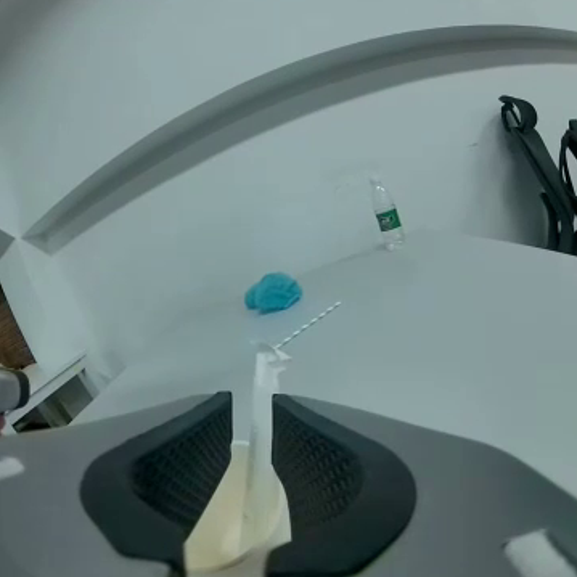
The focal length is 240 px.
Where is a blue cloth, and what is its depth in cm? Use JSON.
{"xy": [277, 291], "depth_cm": 61.7}
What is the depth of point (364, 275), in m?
0.587
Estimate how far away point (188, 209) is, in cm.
103.0
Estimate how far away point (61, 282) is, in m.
1.239
